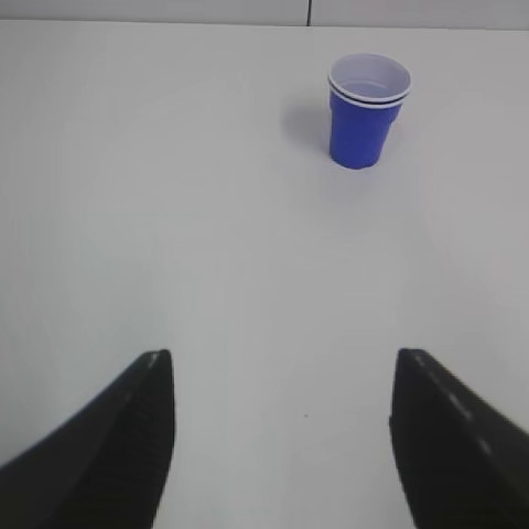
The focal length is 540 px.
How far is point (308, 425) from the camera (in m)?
0.36
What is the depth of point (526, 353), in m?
0.40
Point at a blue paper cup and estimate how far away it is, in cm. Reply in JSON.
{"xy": [369, 85], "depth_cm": 51.4}
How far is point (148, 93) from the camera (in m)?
0.58
